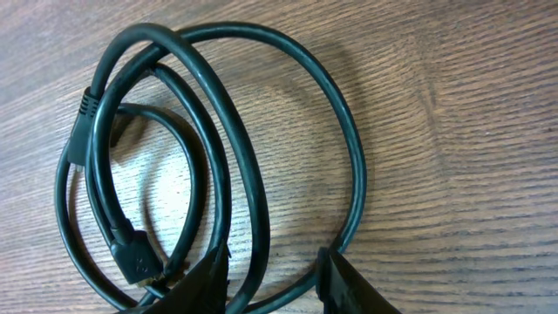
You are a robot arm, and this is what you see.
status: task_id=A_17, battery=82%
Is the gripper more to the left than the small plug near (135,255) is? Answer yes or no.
No

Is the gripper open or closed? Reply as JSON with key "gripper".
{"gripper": "open"}

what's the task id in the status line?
A_17

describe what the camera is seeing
A loosely coiled black cable with black connector-like ends lies on a wood-grain surface, with dark gripper tips at the bottom edge.

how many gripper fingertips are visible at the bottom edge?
Two

